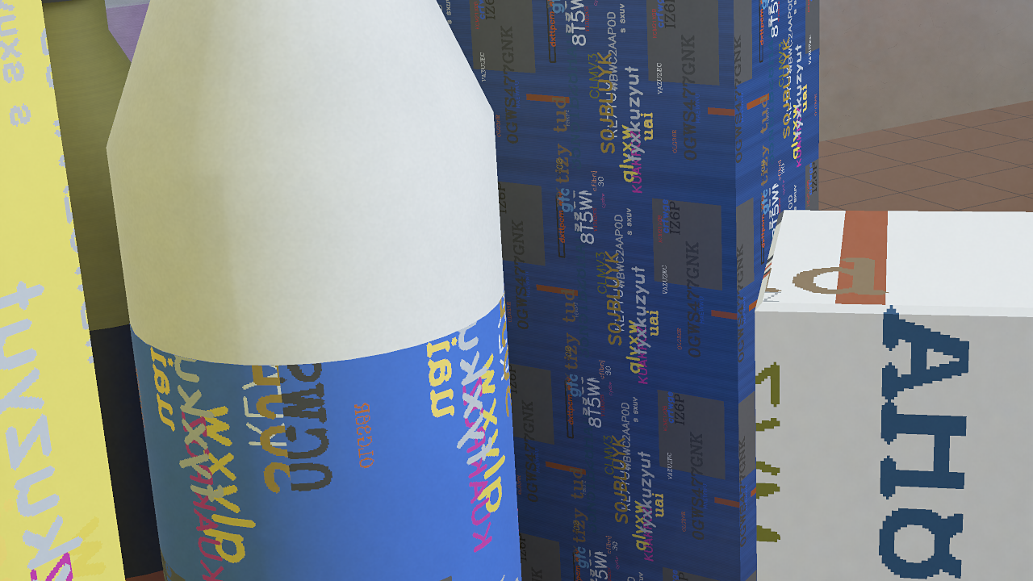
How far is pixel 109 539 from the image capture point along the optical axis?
0.204m

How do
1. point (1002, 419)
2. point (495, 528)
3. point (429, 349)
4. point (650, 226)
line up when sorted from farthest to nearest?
1. point (650, 226)
2. point (495, 528)
3. point (429, 349)
4. point (1002, 419)

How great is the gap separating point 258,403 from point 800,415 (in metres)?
0.139

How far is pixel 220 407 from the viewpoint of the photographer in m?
0.305

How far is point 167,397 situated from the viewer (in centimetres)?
31.3

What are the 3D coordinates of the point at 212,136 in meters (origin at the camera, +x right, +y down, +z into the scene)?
(-0.054, -0.027, 0.291)

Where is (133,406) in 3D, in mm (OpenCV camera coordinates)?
(-92, 28, 395)

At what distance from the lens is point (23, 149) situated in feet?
0.609

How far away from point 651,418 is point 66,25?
17.3cm

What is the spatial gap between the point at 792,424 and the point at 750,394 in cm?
22.1

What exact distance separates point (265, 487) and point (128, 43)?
2992mm

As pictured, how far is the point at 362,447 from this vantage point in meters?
0.306

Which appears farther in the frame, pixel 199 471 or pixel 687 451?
pixel 687 451

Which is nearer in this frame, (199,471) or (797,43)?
(199,471)

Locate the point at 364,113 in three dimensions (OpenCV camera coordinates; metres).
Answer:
(-0.027, -0.032, 0.292)

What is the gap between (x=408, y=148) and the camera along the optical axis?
0.969ft

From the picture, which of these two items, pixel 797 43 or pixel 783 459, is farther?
pixel 797 43

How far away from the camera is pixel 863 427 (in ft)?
0.619

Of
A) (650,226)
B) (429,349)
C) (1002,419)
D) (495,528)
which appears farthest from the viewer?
(650,226)

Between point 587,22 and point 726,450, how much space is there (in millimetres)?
111

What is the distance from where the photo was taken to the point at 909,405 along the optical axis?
0.612ft

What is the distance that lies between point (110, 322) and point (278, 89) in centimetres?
12.0

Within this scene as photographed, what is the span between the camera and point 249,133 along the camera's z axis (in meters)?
0.289
